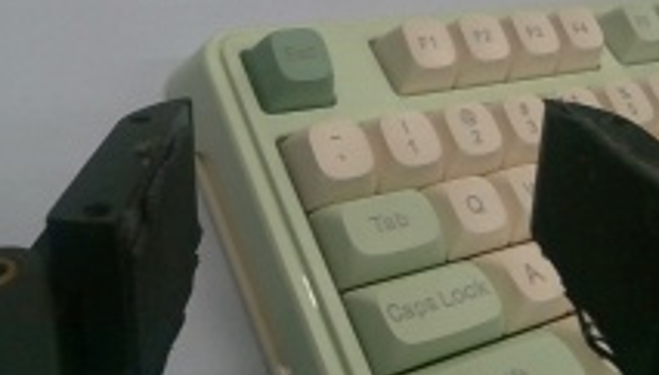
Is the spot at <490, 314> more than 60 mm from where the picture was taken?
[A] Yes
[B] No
A
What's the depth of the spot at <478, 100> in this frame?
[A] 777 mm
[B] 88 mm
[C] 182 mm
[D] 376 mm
C
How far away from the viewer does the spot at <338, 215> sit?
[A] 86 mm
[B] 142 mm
B
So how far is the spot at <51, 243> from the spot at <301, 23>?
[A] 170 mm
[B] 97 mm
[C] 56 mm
A
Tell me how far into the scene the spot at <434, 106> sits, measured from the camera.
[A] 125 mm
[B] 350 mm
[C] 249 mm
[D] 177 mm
D
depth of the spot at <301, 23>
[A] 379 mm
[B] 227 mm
B
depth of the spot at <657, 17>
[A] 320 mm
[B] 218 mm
B
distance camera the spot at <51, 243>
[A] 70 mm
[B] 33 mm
A
